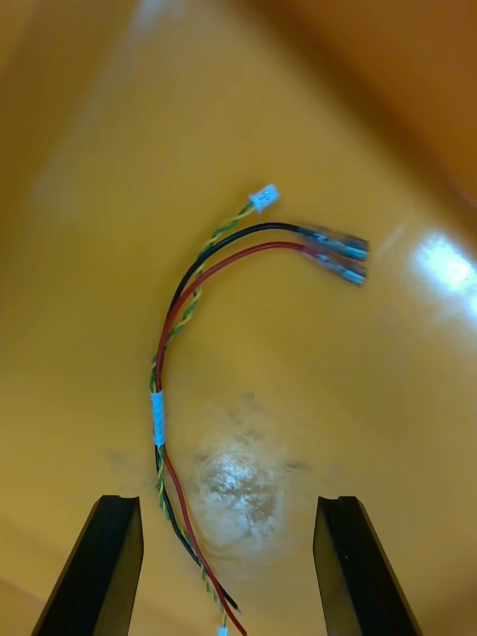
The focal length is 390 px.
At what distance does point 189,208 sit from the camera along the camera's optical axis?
12.3 cm

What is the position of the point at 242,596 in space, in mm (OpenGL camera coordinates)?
(6, -135, -188)

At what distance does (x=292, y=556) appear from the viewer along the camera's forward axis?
0.579 feet

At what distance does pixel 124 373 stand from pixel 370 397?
0.299 feet

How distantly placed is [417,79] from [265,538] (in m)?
0.180

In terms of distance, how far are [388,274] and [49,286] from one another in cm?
11.4

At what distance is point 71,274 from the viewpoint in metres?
0.133

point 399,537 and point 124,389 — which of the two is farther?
point 399,537

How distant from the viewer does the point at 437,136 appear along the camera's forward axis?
111 millimetres

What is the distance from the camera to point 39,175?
122mm

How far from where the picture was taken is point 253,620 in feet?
0.638

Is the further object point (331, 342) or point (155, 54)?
point (331, 342)

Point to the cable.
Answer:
(158, 417)

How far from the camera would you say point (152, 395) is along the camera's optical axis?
14.6 centimetres

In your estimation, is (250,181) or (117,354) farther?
(117,354)

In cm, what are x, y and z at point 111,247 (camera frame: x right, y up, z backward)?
(-3.9, 2.3, -12.9)

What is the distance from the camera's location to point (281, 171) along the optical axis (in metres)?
0.118

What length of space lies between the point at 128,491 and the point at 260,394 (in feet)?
0.246
